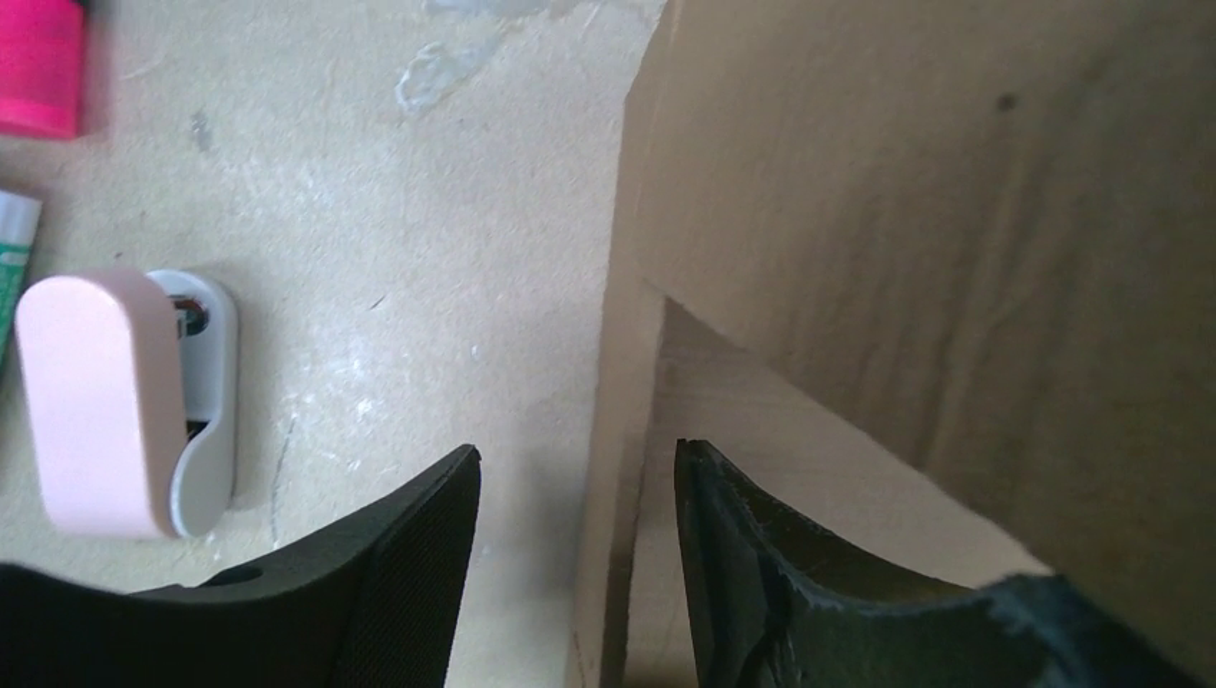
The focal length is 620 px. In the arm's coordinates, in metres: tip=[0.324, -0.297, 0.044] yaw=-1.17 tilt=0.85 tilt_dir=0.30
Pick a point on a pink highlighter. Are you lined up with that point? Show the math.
Pink highlighter: at (48, 93)
Where the gripper would land if it went straight down: (578, 431)
Gap right in the image ≈ -0.128 m
Gap up in the image ≈ 0.085 m
Image right, in the arm's axes = (cos(yaw), sin(yaw)) = (cos(-1.17), sin(-1.17)) = (0.390, -0.921)
Image up, in the arm's axes = (-sin(yaw), cos(yaw)) = (0.921, 0.390)
Move = gap right * image right + gap up * image up = -0.128 * (0.390, -0.921) + 0.085 * (0.921, 0.390) = (0.028, 0.151) m
New position = tip + move = (0.324, -0.297) + (0.028, 0.151) = (0.352, -0.146) m
Length of the move = sqrt(0.028^2 + 0.151^2) = 0.154 m
Lined up (within 0.02 m)? 0.154 >= 0.02, so no
